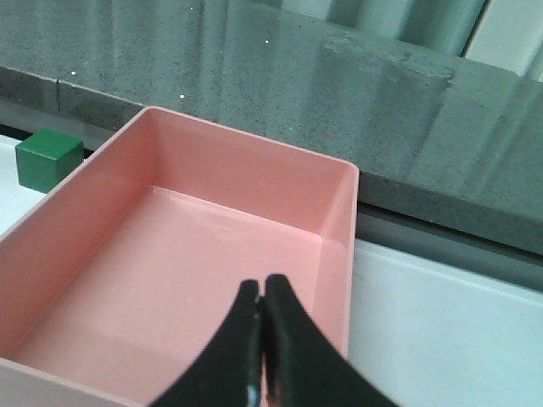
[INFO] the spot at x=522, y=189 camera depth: 0.546 meters
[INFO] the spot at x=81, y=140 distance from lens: 0.509 meters
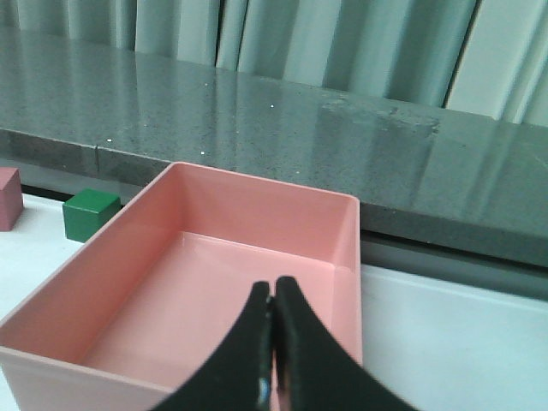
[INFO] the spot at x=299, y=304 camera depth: 0.097 meters
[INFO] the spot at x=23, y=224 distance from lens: 0.555 meters
